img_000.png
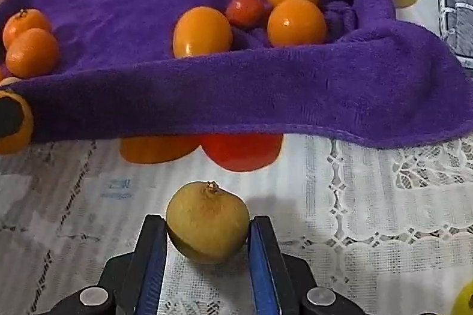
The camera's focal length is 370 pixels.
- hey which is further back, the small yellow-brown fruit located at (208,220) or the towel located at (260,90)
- the towel
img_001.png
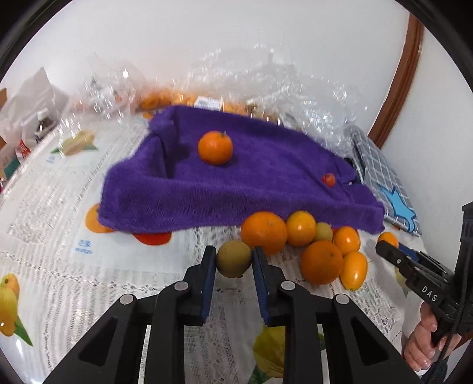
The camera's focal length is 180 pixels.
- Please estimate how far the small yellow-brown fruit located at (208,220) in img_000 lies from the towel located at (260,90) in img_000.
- 6.6 centimetres
